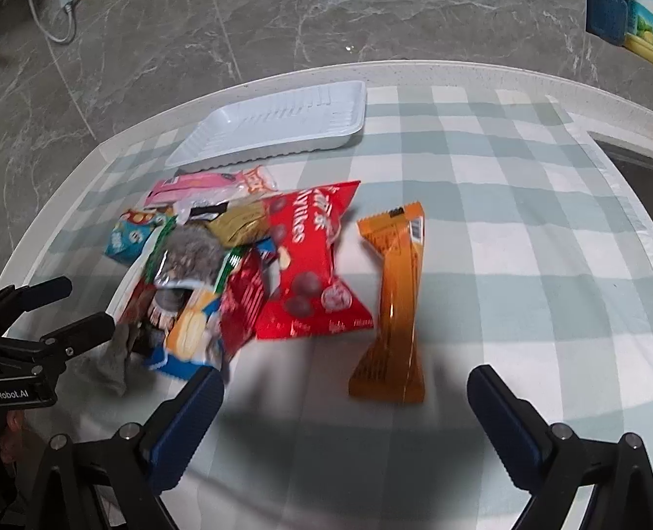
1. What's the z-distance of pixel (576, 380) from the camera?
12.5 centimeters
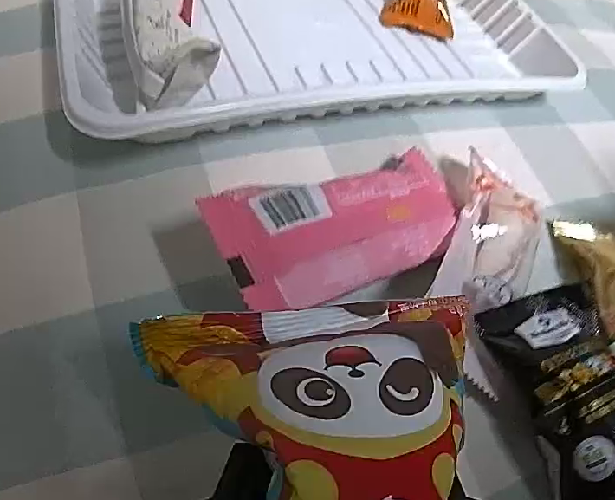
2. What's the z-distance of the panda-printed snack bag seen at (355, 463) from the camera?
8.3 centimeters
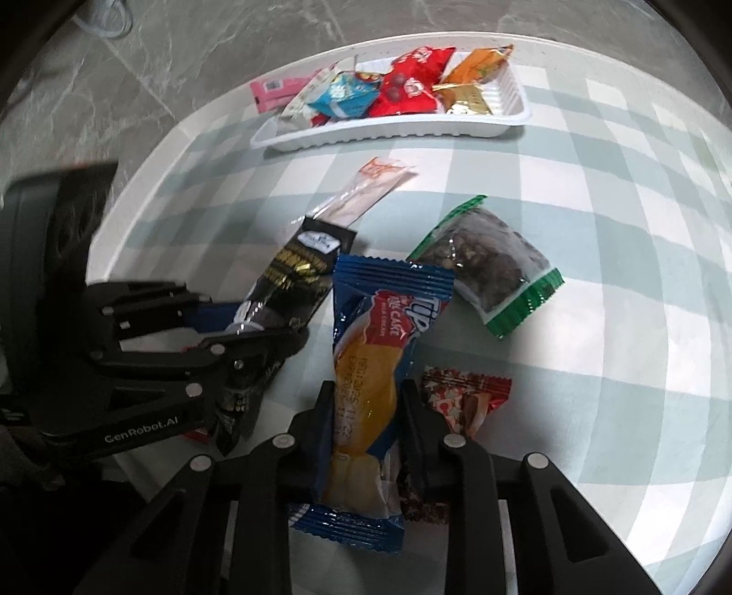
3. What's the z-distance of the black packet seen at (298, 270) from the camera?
14.7 centimeters
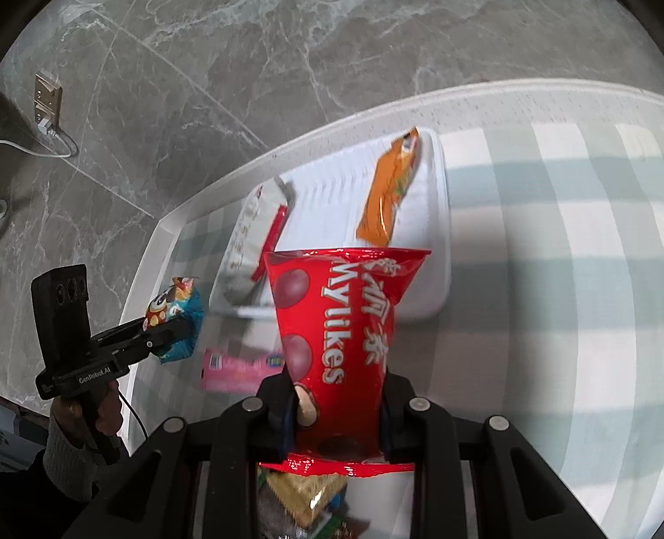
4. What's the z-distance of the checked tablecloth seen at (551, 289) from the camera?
13.8 centimeters
